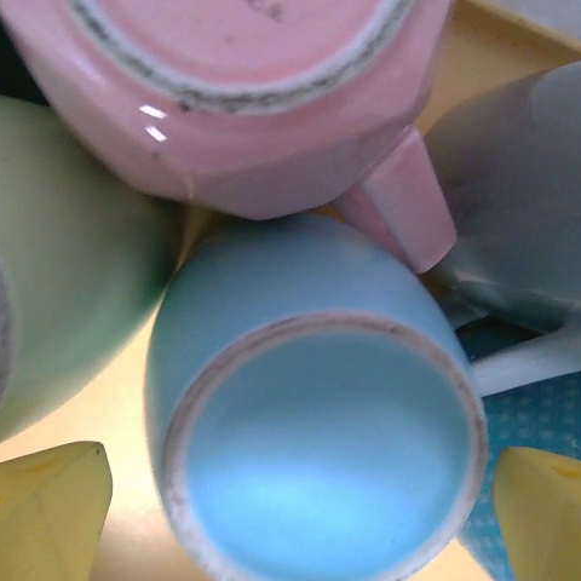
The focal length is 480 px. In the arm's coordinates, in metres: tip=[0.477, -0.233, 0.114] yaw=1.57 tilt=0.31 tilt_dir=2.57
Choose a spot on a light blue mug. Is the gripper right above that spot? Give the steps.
Light blue mug: at (324, 448)
Spot straight below the gripper: (302, 468)
Gap right in the picture ≈ 0.001 m
Gap up in the picture ≈ 0.010 m
Picture right, in the arm's axes = (cos(yaw), sin(yaw)) = (cos(1.57), sin(1.57)) = (0.001, 1.000)
Picture up, in the arm's axes = (-sin(yaw), cos(yaw)) = (-1.000, 0.001)
Move = gap right * picture right + gap up * picture up = 0.001 * (0.001, 1.000) + 0.010 * (-1.000, 0.001) = (-0.010, 0.001) m
New position = tip + move = (0.477, -0.233) + (-0.010, 0.001) = (0.467, -0.232) m
Length of the move = sqrt((-0.010)^2 + 0.001^2) = 0.010 m
Lined up (within 0.02 m)? 0.010 < 0.02, so yes
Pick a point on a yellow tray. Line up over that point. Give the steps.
Yellow tray: at (500, 49)
Spot straight below the gripper: (302, 468)
Gap right in the picture ≈ 0.086 m
Gap up in the picture ≈ 0.105 m
Picture right, in the arm's axes = (cos(yaw), sin(yaw)) = (cos(1.57), sin(1.57)) = (0.001, 1.000)
Picture up, in the arm's axes = (-sin(yaw), cos(yaw)) = (-1.000, 0.001)
Move = gap right * picture right + gap up * picture up = 0.086 * (0.001, 1.000) + 0.105 * (-1.000, 0.001) = (-0.105, 0.086) m
New position = tip + move = (0.477, -0.233) + (-0.105, 0.086) = (0.372, -0.147) m
Length of the move = sqrt((-0.105)^2 + 0.086^2) = 0.136 m
Lined up to begin with (within 0.02 m)? 0.136 >= 0.02, so no
